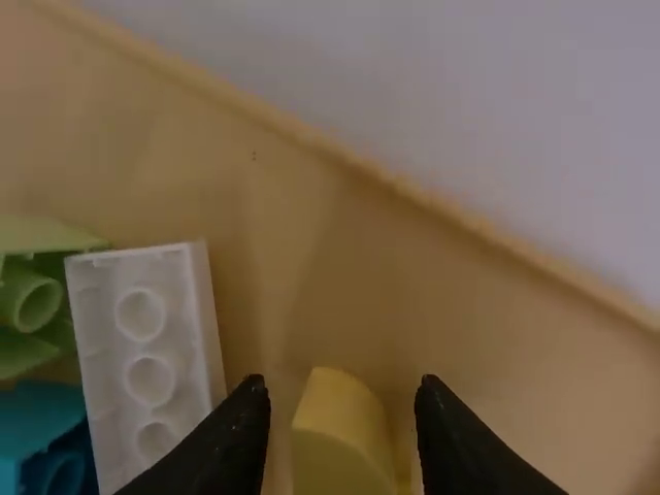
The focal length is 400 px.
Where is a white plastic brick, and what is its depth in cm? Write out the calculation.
Pixel: (150, 351)
Edge pixels: (82, 376), (220, 355)
Span in pixels = √((220 - 82)² + (376 - 355)²) = 140 px
Physical span ≈ 3.2 cm
Distance from the camera = focal length × physical span / span in pixels = 400 × 3.2 / 140 = 9.1 cm
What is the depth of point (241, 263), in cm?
10.3
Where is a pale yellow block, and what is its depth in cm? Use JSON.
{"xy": [339, 434], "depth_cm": 7.5}
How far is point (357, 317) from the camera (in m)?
0.101
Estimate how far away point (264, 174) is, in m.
0.101
